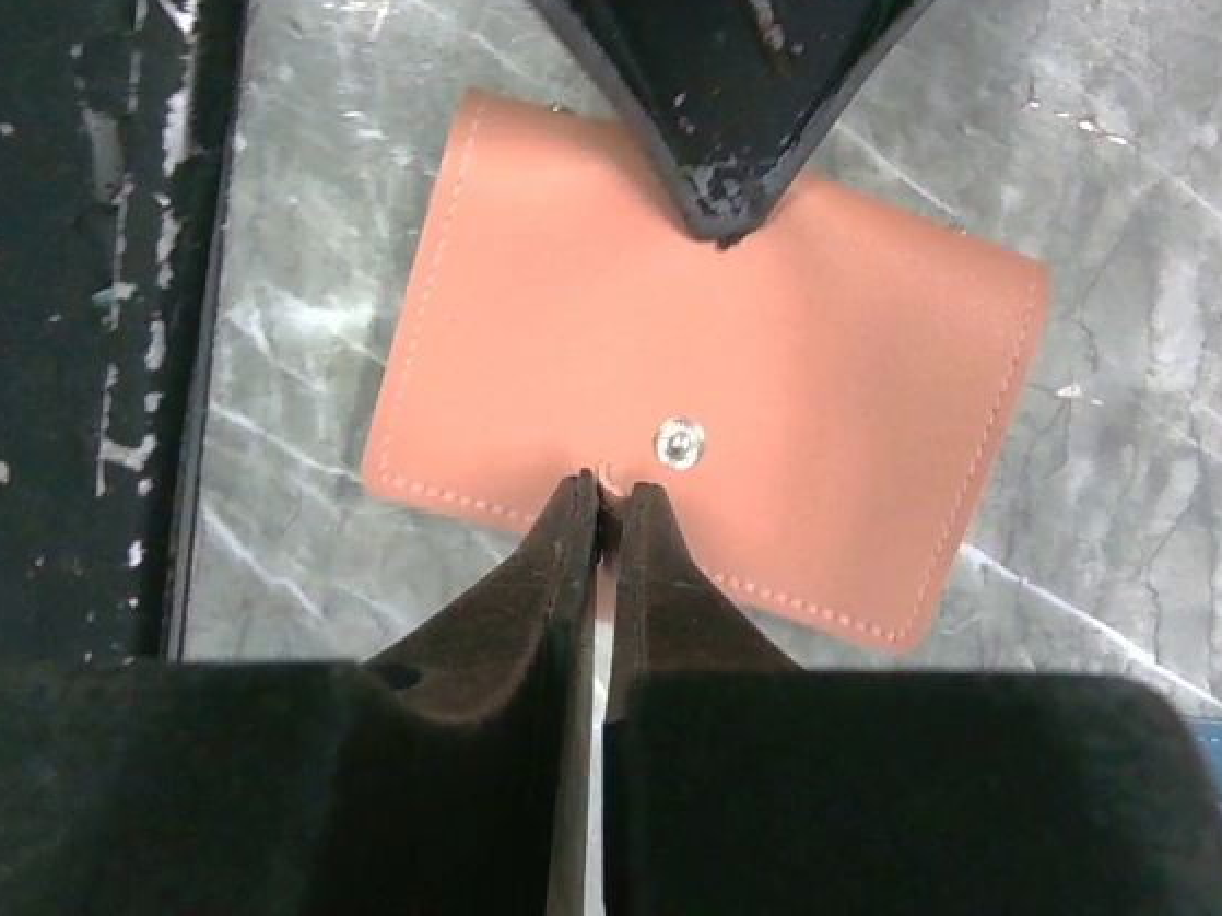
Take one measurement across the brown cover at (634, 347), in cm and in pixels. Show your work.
True span ≈ 10.6 cm
Edges: (413, 279), (993, 458)
Apparent span = √((993 − 413)² + (458 − 279)²) = 607 px
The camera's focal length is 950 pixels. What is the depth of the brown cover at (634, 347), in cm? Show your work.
Distance = focal length × true span / apparent span = 950 × 10.6 / 607 = 16.6 cm
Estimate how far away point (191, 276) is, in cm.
17.6
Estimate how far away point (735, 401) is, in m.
0.166
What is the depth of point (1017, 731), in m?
0.032
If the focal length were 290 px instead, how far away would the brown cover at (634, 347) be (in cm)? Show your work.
Distance = focal length × true span / apparent span = 290 × 10.6 / 607 = 5.1 cm
